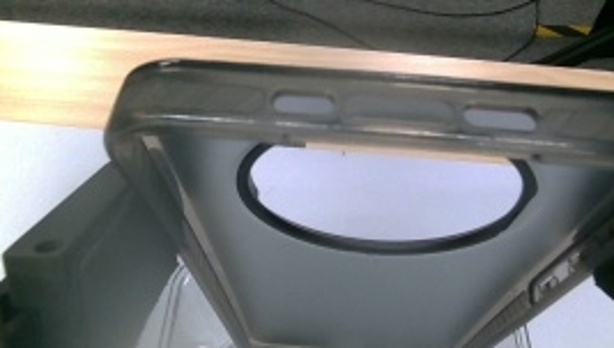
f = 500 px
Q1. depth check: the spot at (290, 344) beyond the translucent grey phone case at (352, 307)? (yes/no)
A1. Yes

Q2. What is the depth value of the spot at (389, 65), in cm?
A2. 32.7 cm

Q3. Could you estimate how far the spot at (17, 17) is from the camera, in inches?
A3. 55.0 in

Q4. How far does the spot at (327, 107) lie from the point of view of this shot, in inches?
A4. 2.2 in

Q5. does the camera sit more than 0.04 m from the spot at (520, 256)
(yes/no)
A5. Yes

